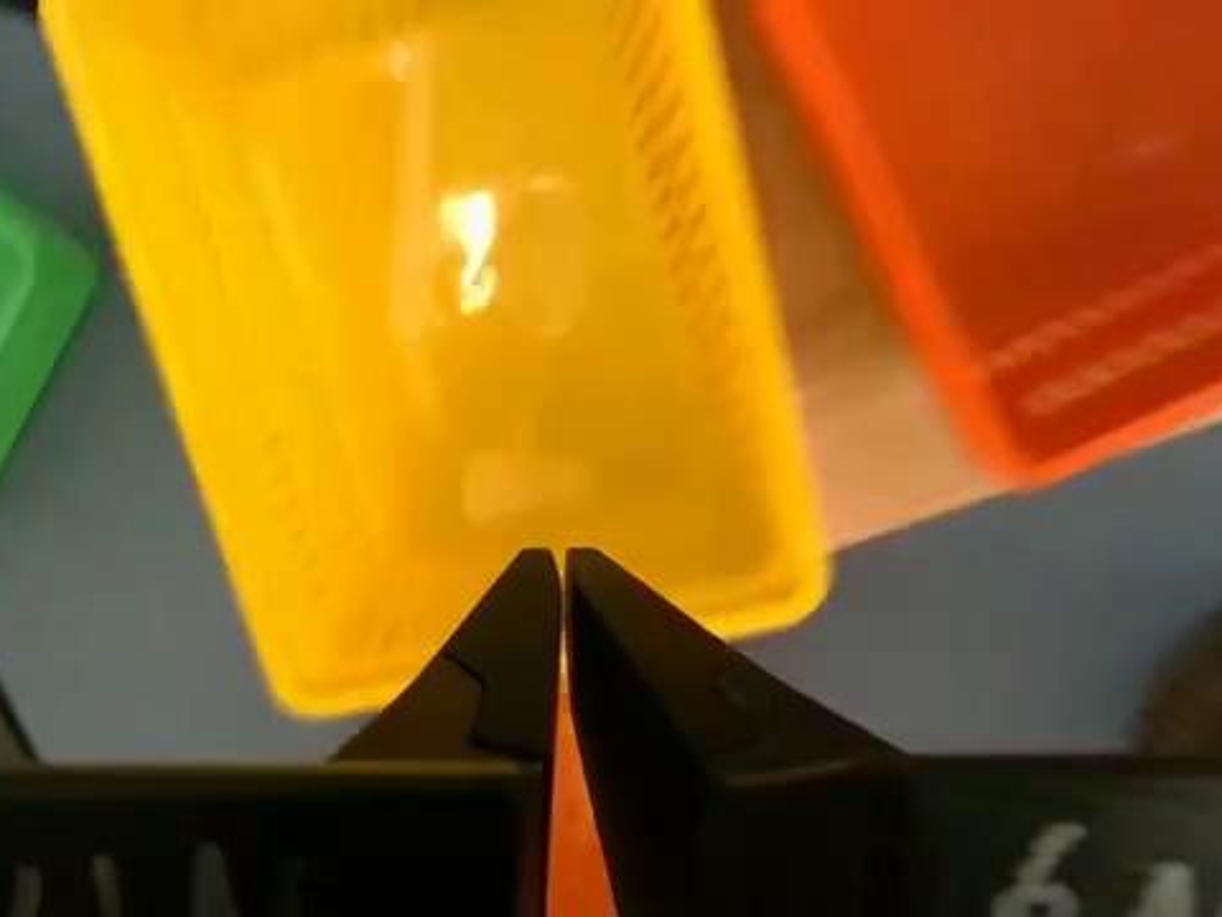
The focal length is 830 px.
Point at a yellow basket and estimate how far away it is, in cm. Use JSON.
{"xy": [426, 187], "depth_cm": 22.5}
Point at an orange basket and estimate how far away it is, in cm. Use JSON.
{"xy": [1070, 138], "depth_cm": 19.9}
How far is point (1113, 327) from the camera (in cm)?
18.6
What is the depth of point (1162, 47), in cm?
19.3
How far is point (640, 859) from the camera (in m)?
0.07
